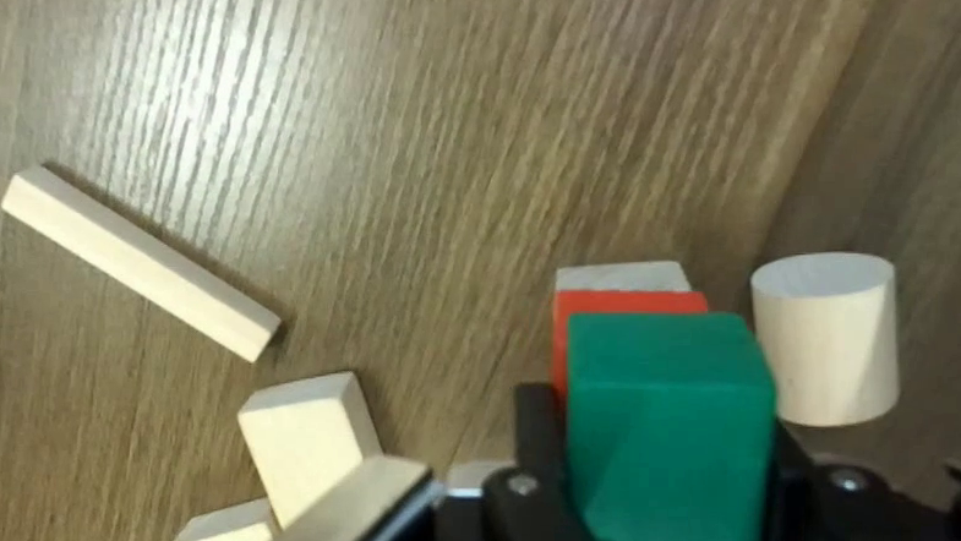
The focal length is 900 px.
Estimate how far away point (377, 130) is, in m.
0.212
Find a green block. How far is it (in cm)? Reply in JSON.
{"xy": [669, 372], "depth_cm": 13.9}
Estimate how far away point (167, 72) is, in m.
0.211
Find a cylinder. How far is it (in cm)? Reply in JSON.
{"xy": [820, 293], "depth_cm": 19.1}
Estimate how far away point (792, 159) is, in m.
0.206
